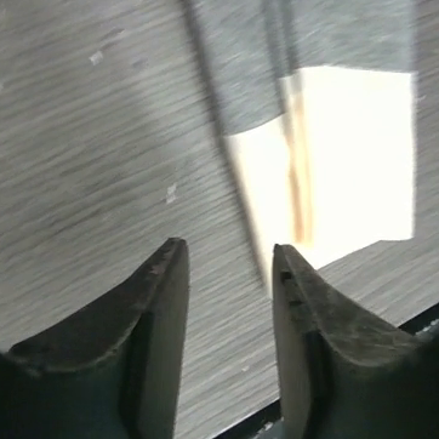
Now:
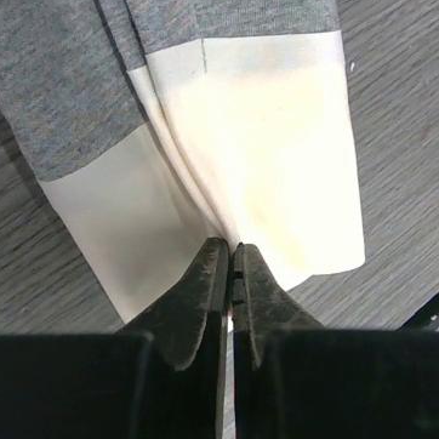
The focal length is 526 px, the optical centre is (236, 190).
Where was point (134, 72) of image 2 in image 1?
[284, 78]
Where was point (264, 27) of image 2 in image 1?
[368, 64]
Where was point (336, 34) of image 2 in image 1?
[411, 75]
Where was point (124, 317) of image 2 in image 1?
[252, 238]
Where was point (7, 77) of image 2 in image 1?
[219, 72]
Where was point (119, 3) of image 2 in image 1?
[284, 38]
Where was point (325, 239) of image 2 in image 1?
[389, 213]
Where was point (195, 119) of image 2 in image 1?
[318, 115]
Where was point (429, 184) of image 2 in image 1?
out of view
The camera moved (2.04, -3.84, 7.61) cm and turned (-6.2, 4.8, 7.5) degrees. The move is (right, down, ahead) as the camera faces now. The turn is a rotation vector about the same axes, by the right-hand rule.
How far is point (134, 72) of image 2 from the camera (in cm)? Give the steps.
In image 1: (284, 78)
Lens distortion: small
Corrected for the turn = (284, 78) rotated by (6.2, -4.8, -7.5) degrees = (221, 15)
Disparity in x = 221 - 134 = 87 px
Pixels from centre = 221 - 236 = -15 px
Depth = (focal length × move right - pixels from centre × move ahead) / disparity = (526 × 2.04 - (-15) × 7.61) / 87 = (1073.04 - (-114.15)) / 87 = 1187.19 / 87 = 13.6 cm
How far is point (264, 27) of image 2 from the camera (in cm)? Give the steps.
In image 1: (368, 64)
Lens distortion: small
Corrected for the turn = (368, 64) rotated by (6.2, -4.8, -7.5) degrees = (304, -9)
Disparity in x = 304 - 264 = 40 px
Pixels from centre = 304 - 236 = 68 px
Depth = (focal length × move right - pixels from centre × move ahead) / disparity = (526 × 2.04 - 68 × 7.61) / 40 = (1073.04 - 517.48) / 40 = 555.56 / 40 = 13.9 cm
